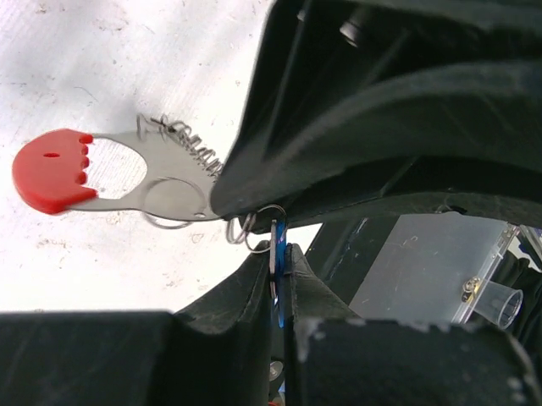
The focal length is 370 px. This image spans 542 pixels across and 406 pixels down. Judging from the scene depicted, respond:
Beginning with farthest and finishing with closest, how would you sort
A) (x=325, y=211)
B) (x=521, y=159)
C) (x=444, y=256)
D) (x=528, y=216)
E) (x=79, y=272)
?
(x=444, y=256), (x=79, y=272), (x=325, y=211), (x=528, y=216), (x=521, y=159)

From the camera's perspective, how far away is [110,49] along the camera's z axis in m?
0.283

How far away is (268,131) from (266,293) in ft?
0.161

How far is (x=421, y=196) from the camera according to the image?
0.094m

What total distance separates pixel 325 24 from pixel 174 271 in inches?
12.40

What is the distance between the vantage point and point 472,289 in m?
0.759

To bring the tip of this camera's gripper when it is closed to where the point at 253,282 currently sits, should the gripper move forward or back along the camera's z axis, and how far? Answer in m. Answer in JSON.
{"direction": "back", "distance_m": 0.051}

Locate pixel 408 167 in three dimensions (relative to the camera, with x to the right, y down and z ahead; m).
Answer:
(0.036, -0.009, 0.093)

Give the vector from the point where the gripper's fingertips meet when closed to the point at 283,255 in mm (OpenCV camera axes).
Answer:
(0, -1, -26)

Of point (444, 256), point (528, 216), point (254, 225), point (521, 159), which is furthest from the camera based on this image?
point (444, 256)

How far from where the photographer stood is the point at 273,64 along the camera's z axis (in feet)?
0.405

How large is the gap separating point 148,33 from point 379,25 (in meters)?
0.263

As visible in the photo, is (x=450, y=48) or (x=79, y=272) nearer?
(x=450, y=48)

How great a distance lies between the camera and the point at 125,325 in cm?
3.3

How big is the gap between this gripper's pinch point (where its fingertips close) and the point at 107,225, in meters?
0.224

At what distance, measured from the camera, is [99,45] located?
0.914 ft

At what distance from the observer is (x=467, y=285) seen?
2.489 ft

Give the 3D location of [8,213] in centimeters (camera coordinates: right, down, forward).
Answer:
(-19.3, 0.8, 28.0)

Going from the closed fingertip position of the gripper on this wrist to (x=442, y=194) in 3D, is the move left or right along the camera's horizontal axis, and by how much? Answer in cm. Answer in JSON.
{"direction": "right", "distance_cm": 3.9}

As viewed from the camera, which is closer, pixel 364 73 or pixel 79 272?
pixel 364 73

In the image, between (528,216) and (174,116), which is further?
(174,116)

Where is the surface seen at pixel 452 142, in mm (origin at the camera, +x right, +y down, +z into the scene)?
(33, -11, 64)

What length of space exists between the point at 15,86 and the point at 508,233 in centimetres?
91.7

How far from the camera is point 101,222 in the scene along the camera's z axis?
318 millimetres

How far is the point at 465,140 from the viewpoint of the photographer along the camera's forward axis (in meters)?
0.061

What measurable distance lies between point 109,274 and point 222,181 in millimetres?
247

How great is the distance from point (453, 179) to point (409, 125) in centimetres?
2.8
